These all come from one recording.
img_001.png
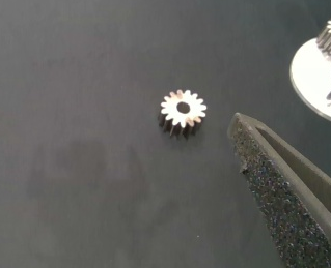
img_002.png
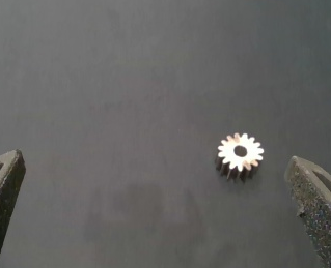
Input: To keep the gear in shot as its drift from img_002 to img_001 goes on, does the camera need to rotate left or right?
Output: left
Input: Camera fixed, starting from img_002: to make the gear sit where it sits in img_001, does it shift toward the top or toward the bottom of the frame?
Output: toward the top
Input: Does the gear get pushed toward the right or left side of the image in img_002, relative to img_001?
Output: right
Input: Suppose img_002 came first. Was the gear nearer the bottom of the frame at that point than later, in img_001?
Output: yes
